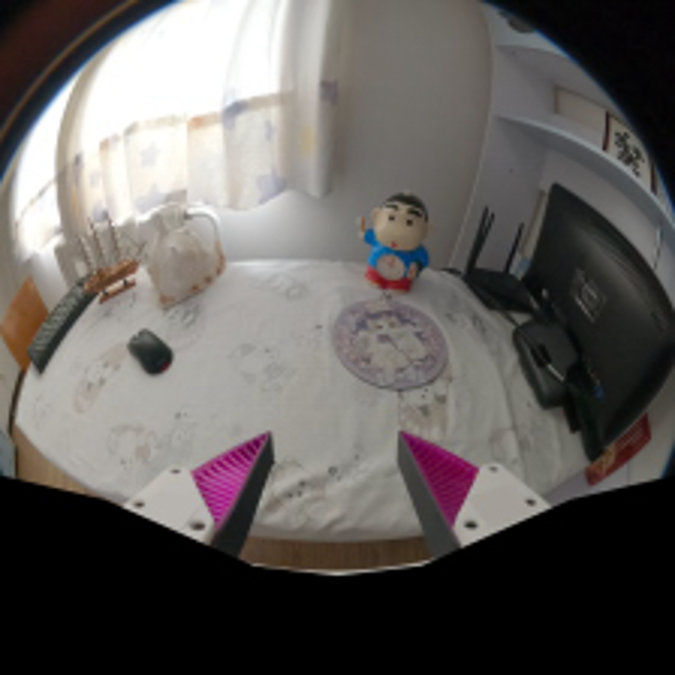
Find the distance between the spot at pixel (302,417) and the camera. approx. 15 inches
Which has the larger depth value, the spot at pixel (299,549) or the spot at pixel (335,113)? the spot at pixel (299,549)
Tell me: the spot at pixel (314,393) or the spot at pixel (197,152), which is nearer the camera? the spot at pixel (314,393)
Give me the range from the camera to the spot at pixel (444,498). approx. 3 inches
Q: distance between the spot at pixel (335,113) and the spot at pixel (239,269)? approx. 19 inches
